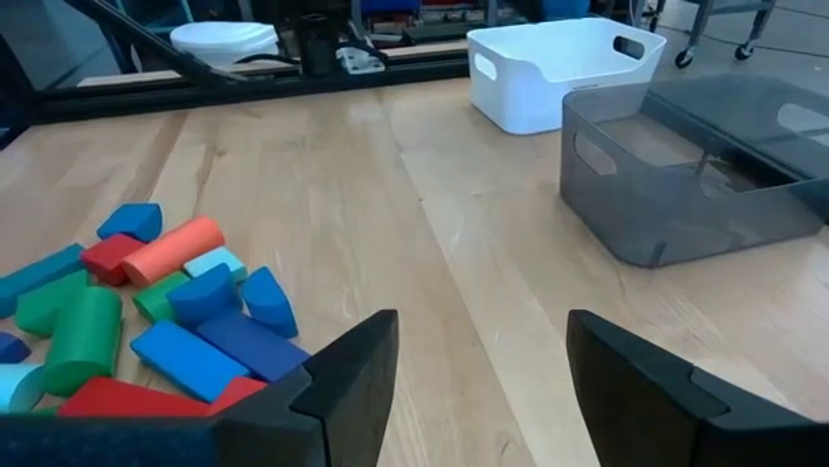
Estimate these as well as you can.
**Question:** Moving leftward in the image from the green block seen at x=41, y=303, is the gripper heading away from or toward the light blue block seen at x=220, y=255?
**Answer:** Away from.

**Question:** Rotate the picture so its right edge becomes the top. Is the green block seen at x=41, y=303 now above or below the light blue block seen at x=220, y=255?
**Answer:** Below.

